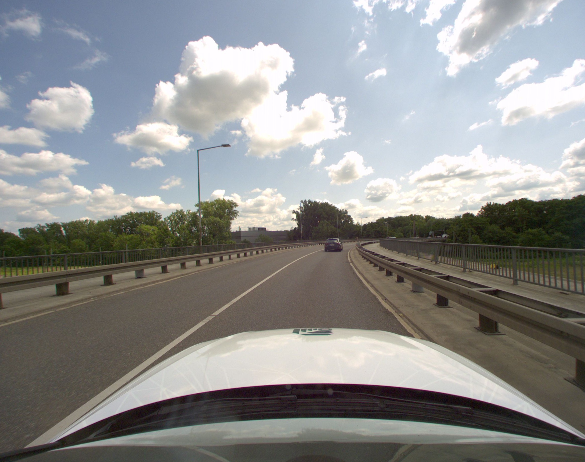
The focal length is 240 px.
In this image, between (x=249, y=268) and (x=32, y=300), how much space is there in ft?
24.7

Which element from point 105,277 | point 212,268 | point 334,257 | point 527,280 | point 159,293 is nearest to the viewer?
point 527,280

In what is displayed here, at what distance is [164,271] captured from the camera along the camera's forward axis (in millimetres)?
10726

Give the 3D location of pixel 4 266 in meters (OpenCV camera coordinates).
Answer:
(-8.72, 1.09, 8.02)

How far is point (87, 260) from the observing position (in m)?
10.4

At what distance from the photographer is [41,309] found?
5579 mm

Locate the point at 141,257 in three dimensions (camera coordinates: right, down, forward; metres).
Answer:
(-7.81, 1.37, 13.23)

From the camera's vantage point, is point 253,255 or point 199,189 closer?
point 199,189

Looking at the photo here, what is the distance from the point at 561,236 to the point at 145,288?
113 m

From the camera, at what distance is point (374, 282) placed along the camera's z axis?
7671 mm

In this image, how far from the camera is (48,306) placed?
5803 millimetres

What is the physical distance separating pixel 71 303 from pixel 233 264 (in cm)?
871

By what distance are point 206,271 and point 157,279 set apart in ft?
8.49

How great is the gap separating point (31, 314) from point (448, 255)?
12.5m

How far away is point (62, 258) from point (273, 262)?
31.3ft

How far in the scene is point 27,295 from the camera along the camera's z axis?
7.10 meters

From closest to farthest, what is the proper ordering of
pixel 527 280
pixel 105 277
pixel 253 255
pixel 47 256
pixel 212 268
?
pixel 527 280, pixel 105 277, pixel 47 256, pixel 212 268, pixel 253 255

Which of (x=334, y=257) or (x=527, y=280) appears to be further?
(x=334, y=257)

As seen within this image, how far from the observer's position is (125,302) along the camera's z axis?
6.23 meters

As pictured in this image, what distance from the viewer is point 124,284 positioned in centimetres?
828

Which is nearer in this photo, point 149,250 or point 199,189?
point 149,250

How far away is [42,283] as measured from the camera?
6.11m

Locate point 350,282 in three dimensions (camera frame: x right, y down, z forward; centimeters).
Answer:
(202, 176, 817)
